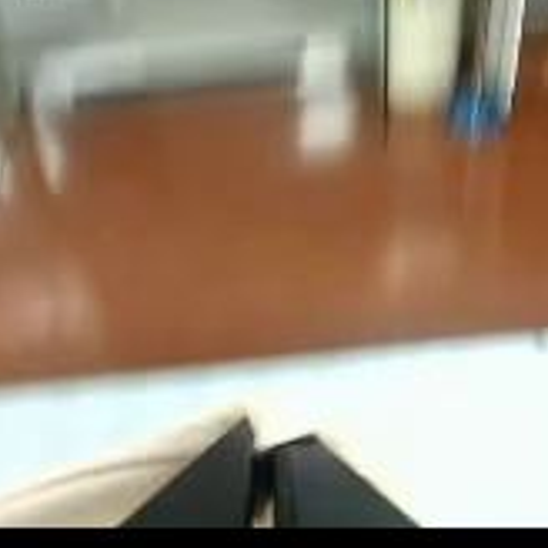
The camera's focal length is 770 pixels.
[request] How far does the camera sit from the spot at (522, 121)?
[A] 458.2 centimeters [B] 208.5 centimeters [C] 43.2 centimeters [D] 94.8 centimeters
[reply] D
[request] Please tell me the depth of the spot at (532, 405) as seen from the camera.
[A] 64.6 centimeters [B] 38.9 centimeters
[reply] A
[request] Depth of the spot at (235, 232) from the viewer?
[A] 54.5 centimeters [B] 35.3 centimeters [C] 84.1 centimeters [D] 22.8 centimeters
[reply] C
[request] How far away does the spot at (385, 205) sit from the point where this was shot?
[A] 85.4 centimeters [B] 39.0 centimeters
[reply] A
